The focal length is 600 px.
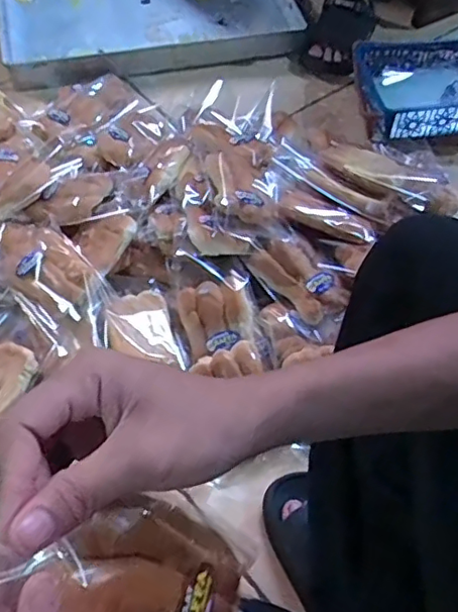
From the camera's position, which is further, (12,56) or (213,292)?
(12,56)

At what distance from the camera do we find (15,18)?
127.0cm

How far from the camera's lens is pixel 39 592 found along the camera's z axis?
23.7 centimetres

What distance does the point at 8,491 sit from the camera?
250mm

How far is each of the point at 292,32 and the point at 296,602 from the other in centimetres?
103.2

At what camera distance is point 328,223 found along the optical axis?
2.794 ft

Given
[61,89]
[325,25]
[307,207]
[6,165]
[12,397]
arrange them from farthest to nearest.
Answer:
[325,25]
[61,89]
[6,165]
[307,207]
[12,397]

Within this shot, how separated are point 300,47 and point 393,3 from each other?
0.962 ft

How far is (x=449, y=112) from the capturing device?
105.6cm

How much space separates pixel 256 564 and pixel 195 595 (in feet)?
1.45

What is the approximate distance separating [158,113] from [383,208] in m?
0.50

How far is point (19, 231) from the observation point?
2.918ft

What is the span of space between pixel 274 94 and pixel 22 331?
67.5cm

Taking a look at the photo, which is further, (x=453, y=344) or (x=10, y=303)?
(x=10, y=303)

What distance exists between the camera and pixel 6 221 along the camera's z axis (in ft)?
3.04

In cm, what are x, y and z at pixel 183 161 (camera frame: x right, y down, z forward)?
(-7.2, -22.6, 94.4)

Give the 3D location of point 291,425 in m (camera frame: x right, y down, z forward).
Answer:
(0.033, 0.063, 0.321)

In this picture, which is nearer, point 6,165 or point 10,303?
point 10,303

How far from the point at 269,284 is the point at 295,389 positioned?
53.9 centimetres

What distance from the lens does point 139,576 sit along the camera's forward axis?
27.9 centimetres

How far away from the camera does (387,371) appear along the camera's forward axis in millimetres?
345

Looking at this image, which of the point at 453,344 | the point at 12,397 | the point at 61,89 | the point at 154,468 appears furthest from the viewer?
the point at 61,89

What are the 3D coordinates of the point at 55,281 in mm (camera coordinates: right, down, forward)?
(-231, -33, 813)
